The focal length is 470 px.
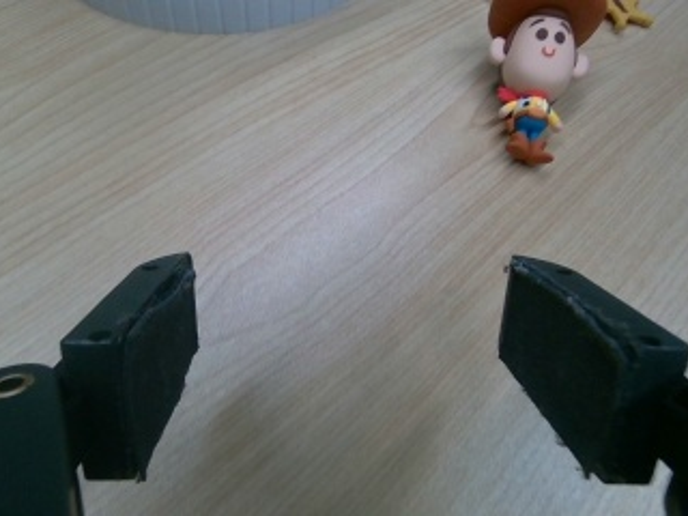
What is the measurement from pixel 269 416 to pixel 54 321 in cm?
6.6

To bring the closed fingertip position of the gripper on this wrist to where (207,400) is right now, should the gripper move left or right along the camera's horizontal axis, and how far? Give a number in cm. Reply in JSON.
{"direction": "left", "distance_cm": 3.6}

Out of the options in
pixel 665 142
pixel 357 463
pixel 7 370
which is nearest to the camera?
pixel 7 370

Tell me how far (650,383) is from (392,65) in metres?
0.161

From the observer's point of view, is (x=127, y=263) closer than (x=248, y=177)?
Yes

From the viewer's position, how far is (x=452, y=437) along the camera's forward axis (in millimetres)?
122

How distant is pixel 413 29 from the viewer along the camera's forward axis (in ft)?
0.686

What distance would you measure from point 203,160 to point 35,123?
0.064 metres

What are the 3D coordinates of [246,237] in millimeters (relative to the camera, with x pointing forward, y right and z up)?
(145, -31, 6)

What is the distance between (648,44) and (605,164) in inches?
3.29

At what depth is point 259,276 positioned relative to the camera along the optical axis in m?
0.139

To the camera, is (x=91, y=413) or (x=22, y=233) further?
(x=22, y=233)

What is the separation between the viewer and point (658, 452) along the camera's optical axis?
0.238ft

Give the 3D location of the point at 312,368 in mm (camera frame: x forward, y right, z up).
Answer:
(126, -9, -30)

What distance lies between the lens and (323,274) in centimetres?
14.1

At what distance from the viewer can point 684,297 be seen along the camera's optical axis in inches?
6.04

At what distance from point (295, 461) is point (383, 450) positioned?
2.2 centimetres

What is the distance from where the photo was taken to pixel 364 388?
125 mm

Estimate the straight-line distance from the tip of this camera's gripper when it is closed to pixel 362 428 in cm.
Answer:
3.7

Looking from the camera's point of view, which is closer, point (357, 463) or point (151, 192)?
point (357, 463)

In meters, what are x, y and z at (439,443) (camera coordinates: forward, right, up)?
(0.121, 0.024, -0.047)

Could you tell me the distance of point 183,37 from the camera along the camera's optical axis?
19.1 centimetres

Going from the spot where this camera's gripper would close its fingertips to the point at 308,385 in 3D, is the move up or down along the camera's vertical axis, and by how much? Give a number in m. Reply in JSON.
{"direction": "down", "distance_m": 0.027}

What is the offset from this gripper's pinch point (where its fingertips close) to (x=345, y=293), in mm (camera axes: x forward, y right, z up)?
(25, 0, -3)

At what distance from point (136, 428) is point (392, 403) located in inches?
2.85

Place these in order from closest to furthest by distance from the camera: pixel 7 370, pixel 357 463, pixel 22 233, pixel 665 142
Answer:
pixel 7 370 → pixel 357 463 → pixel 22 233 → pixel 665 142

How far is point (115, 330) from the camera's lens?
0.216 feet
